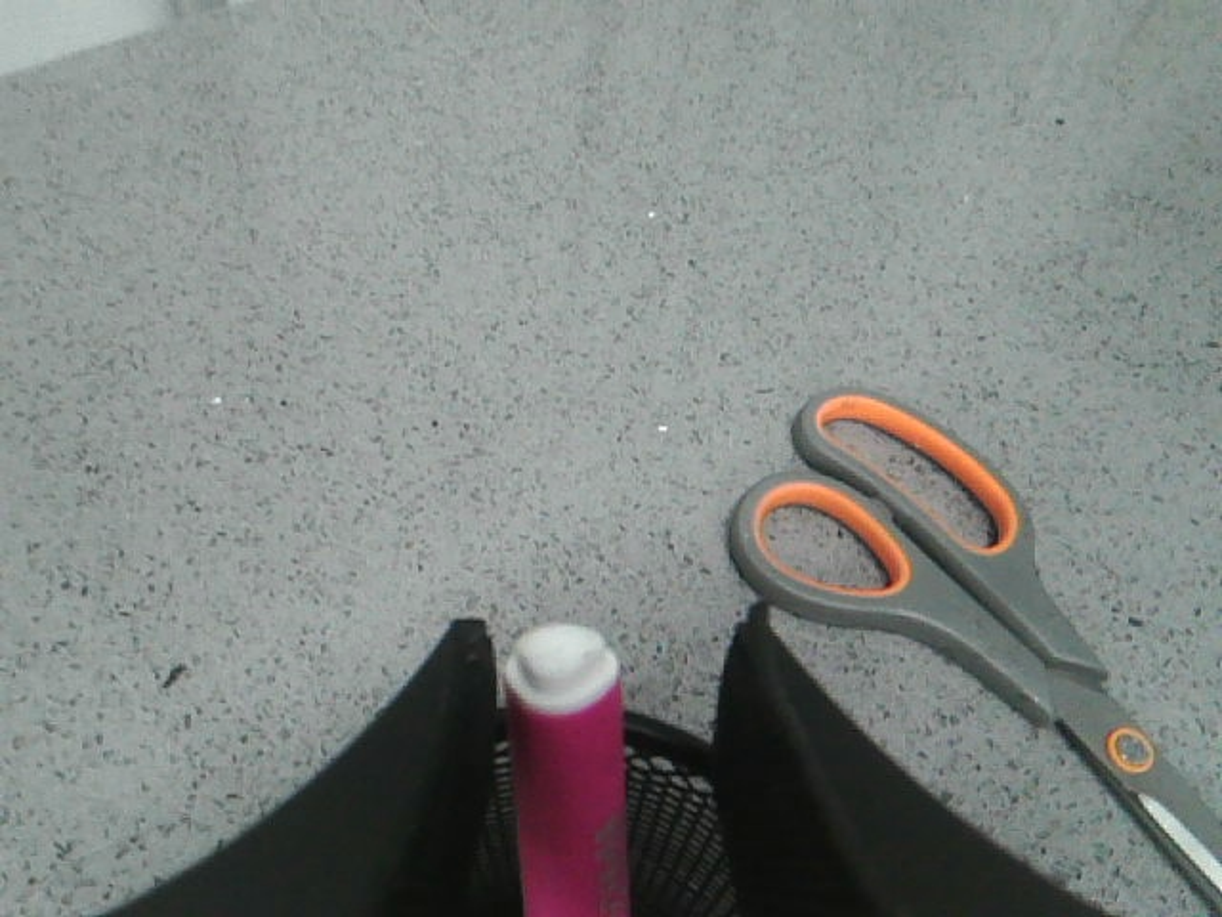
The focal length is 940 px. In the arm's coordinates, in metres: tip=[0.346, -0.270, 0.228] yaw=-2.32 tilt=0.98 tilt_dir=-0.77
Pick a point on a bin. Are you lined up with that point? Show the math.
Bin: pixel (669, 824)
Where the gripper would land, going straight down: (605, 707)
Error right in the image ~ 0.012 m
Error up in the image ~ -0.007 m
Image right, in the arm's axes = (cos(yaw), sin(yaw)) = (cos(-2.32), sin(-2.32)) = (-0.681, -0.732)
Image up, in the arm's axes = (-sin(yaw), cos(yaw)) = (0.732, -0.681)
Move = error right * image right + error up * image up = 0.012 * (-0.681, -0.732) + (-0.007) * (0.732, -0.681) = (-0.013, -0.004) m
New position = tip + move = (0.346, -0.270) + (-0.013, -0.004) = (0.333, -0.274) m
Length of the move = sqrt((-0.013)**2 + (-0.004)**2) = 0.014 m
Lined up (within 0.02 m)? 0.014 < 0.02, so yes
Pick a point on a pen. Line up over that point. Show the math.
Pen: pixel (568, 784)
Where the gripper would land, going straight down: (605, 707)
Error right in the image ~ -0.004 m
Error up in the image ~ -0.007 m
Image right, in the arm's axes = (cos(yaw), sin(yaw)) = (cos(-2.32), sin(-2.32)) = (-0.681, -0.732)
Image up, in the arm's axes = (-sin(yaw), cos(yaw)) = (0.732, -0.681)
Move = error right * image right + error up * image up = -0.004 * (-0.681, -0.732) + (-0.007) * (0.732, -0.681) = (-0.002, 0.008) m
New position = tip + move = (0.346, -0.270) + (-0.002, 0.008) = (0.344, -0.262) m
Length of the move = sqrt((-0.002)**2 + 0.008**2) = 0.008 m
Lined up before moving (within 0.02 m)? 0.008 < 0.02, so yes
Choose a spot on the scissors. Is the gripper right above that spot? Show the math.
Scissors: pixel (917, 554)
Where the gripper would land, going straight down: (605, 707)
Error right in the image ~ 0.090 m
Error up in the image ~ 0.081 m
Image right, in the arm's axes = (cos(yaw), sin(yaw)) = (cos(-2.32), sin(-2.32)) = (-0.681, -0.732)
Image up, in the arm's axes = (-sin(yaw), cos(yaw)) = (0.732, -0.681)
Move = error right * image right + error up * image up = 0.090 * (-0.681, -0.732) + 0.081 * (0.732, -0.681) = (-0.002, -0.121) m
New position = tip + move = (0.346, -0.270) + (-0.002, -0.121) = (0.344, -0.391) m
Length of the move = sqrt((-0.002)**2 + (-0.121)**2) = 0.121 m
Lined up (within 0.02 m)? 0.121 >= 0.02, so no
